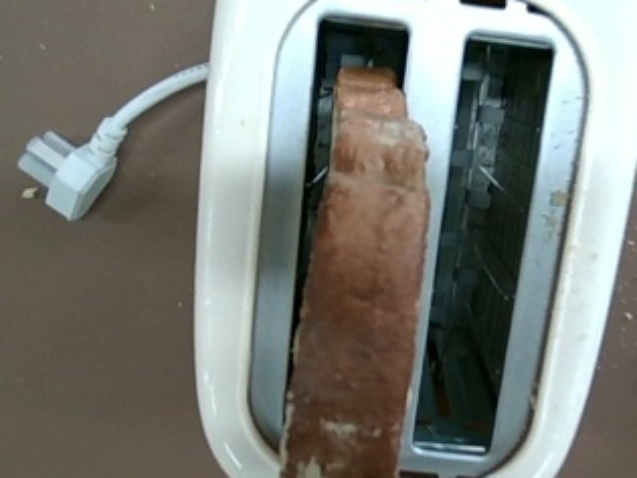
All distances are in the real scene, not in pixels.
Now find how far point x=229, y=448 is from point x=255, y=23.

I'd say 12.9 centimetres.

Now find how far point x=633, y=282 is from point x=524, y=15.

I'd say 22.0 centimetres.

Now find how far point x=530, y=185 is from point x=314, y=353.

I'd say 12.6 centimetres.

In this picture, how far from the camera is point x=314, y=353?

12.4 centimetres from the camera.

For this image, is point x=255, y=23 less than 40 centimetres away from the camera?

Yes

